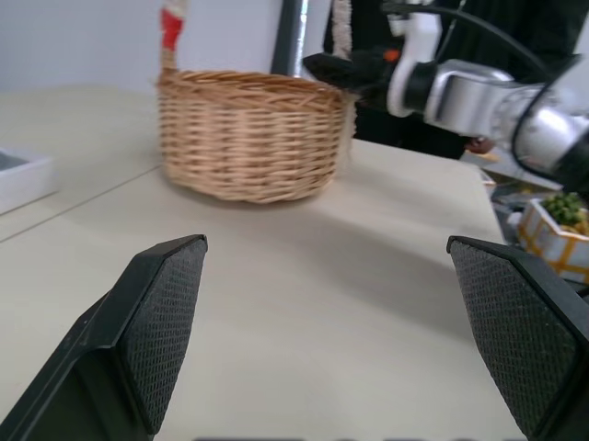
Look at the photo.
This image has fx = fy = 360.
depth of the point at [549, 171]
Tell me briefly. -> 27.8 cm, roughly.
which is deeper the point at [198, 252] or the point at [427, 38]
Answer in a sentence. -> It would be the point at [427, 38].
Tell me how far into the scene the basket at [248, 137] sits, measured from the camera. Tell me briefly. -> Approximately 31.6 cm.
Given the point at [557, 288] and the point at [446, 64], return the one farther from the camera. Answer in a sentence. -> The more distant is the point at [446, 64].
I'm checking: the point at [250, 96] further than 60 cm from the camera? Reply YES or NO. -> NO.
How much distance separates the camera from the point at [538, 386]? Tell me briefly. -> Somewhere near 6.5 cm.
